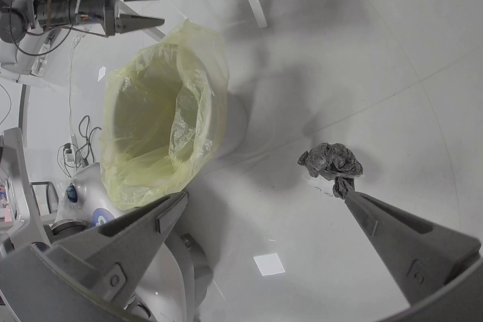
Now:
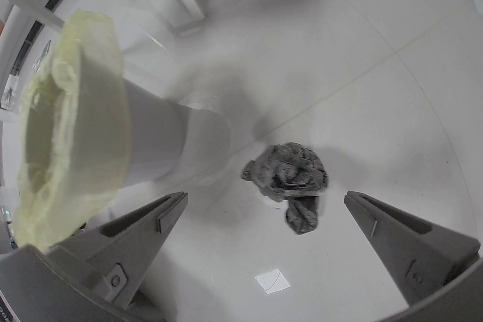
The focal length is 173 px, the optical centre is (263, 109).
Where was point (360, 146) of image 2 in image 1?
[381, 151]
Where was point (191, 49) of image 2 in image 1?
[254, 53]
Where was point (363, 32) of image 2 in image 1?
[398, 59]
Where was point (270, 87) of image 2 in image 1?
[319, 96]
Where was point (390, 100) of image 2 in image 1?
[409, 119]
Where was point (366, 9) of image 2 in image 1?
[403, 38]
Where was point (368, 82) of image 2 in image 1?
[395, 102]
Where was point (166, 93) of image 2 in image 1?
[233, 89]
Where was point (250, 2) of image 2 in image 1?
[307, 17]
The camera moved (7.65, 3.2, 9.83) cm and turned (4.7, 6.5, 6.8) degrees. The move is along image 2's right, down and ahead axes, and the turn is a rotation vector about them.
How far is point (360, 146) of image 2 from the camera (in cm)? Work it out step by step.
In image 1: (381, 151)
Lens distortion: too large to triangulate
Depth ≈ 29.1 cm
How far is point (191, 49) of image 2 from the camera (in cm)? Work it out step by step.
In image 1: (254, 53)
Lens distortion: too large to triangulate
Depth ≈ 38.4 cm
